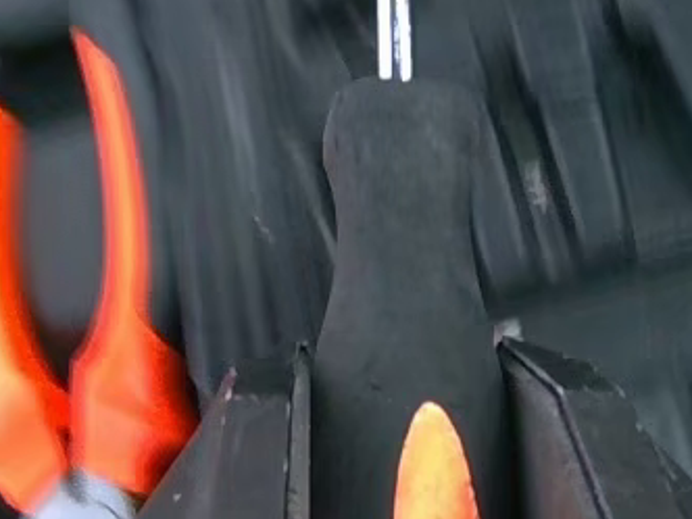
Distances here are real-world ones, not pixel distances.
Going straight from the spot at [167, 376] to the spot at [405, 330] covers 2.7 inches.
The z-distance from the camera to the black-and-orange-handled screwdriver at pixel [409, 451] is 3.0 inches.
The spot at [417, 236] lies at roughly 3.6 inches from the camera.
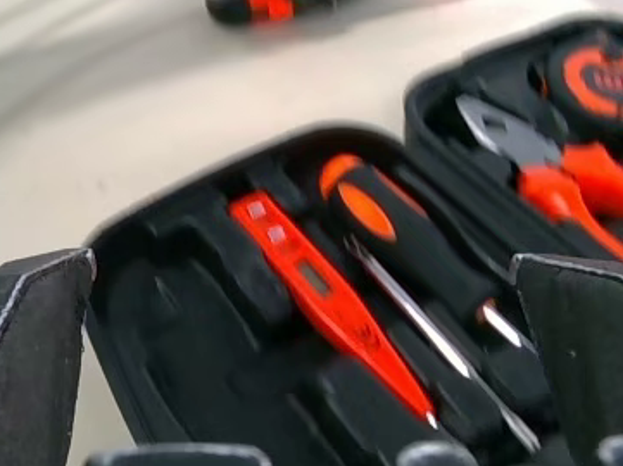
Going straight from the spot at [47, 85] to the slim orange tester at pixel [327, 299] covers 8.0 inches.
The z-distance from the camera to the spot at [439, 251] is 9.7 inches.
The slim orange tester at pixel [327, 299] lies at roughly 9.2 inches from the camera.
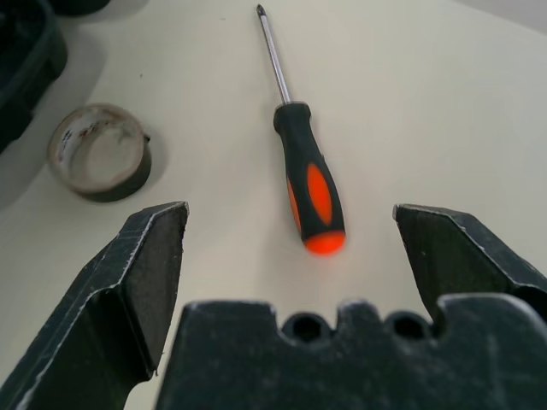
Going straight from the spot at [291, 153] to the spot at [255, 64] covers 3.1 inches.
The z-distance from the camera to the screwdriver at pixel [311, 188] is 7.1 inches.
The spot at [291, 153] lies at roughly 7.5 inches from the camera.
